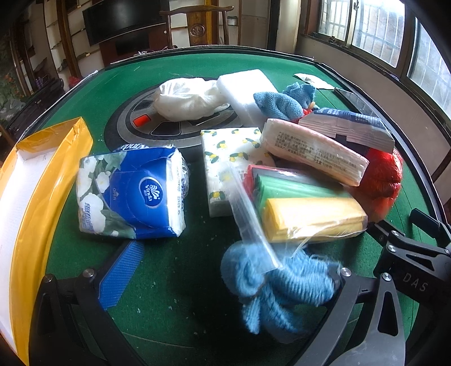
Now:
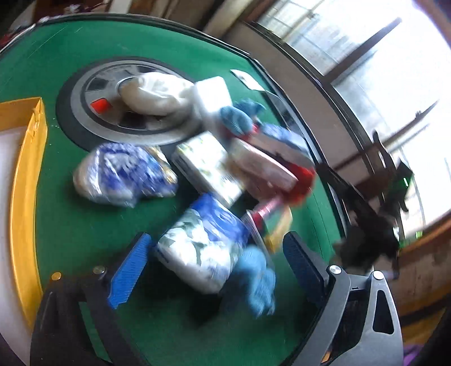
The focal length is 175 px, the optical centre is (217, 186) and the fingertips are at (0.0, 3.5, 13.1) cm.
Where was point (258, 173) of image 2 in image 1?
[298, 155]
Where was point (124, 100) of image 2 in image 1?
[156, 110]
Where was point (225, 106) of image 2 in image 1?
[259, 91]
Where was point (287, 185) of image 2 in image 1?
[352, 172]
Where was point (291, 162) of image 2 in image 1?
[359, 143]
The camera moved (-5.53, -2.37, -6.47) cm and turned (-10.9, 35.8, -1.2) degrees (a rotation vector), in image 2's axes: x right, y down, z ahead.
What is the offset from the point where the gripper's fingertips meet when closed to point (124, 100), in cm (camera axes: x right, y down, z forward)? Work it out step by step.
Same point in image 1: (156, 110)
Lens distortion: significant, but it mostly cancels in the depth
Without the rotation = (156, 110) rotated by (10.9, -35.8, 1.2) degrees = (-64, -16)
Disparity in x = -64 - 124 = -188 px
Pixels from centre = -64 - 217 = -281 px
Depth = (focal length * move right - pixels from centre * move ahead) / disparity = (175 * (-5.53) - (-281) * (-6.47)) / (-188) = (-967.75 - 1818.07) / (-188) = -2785.82 / (-188) = 14.8 cm
Right of the camera ~ -9.6 cm
Down from the camera ~ -9.0 cm
From the fingertips = (right, down, depth) - fingertips = (-9.6, -9.0, 14.8) - (0.0, 3.5, 13.1) = (-9.6, -12.5, 1.7) cm
If I closed now, would that point be between the fingertips? no
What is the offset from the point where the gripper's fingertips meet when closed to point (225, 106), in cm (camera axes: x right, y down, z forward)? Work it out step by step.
Same point in image 1: (259, 91)
Lens distortion: significant, but it mostly cancels in the depth
Without the rotation = (259, 91) rotated by (10.9, -35.8, 1.2) degrees = (146, 35)
Disparity in x = 146 - 225 = -79 px
Pixels from centre = 146 - 217 = -71 px
Depth = (focal length * move right - pixels from centre * move ahead) / disparity = (175 * (-5.53) - (-71) * (-6.47)) / (-79) = (-967.75 - 459.37) / (-79) = -1427.12 / (-79) = 18.1 cm
Right of the camera ~ 1.0 cm
Down from the camera ~ -8.9 cm
From the fingertips = (right, down, depth) - fingertips = (1.0, -8.9, 18.1) - (0.0, 3.5, 13.1) = (1.0, -12.4, 5.0) cm
If I closed now, would that point be between the fingertips? no
